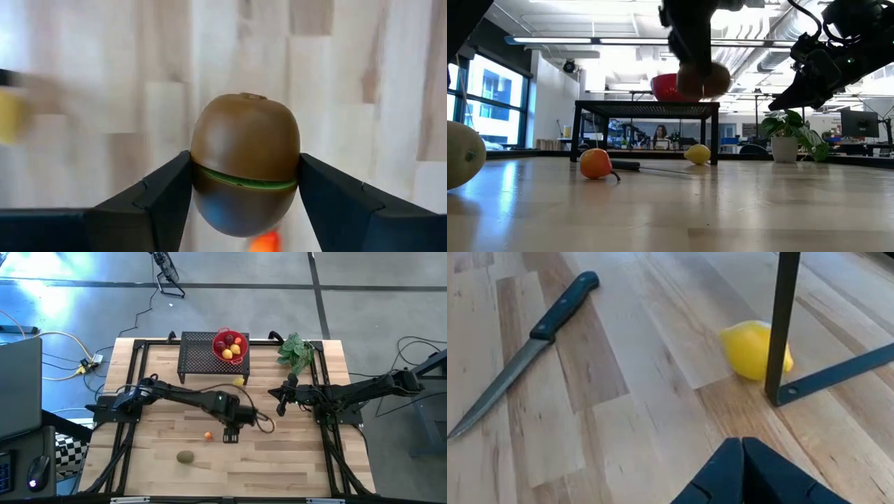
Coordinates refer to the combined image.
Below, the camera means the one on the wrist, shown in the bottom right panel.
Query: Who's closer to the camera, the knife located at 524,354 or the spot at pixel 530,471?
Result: The spot at pixel 530,471.
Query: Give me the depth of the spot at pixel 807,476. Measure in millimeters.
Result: About 74 millimeters.
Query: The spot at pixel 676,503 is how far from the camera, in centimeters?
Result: About 6.5 centimeters.
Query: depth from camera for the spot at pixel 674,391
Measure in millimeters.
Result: About 280 millimeters.
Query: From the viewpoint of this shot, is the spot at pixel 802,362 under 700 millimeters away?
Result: Yes.
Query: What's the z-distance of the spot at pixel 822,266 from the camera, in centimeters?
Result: About 38.3 centimeters.
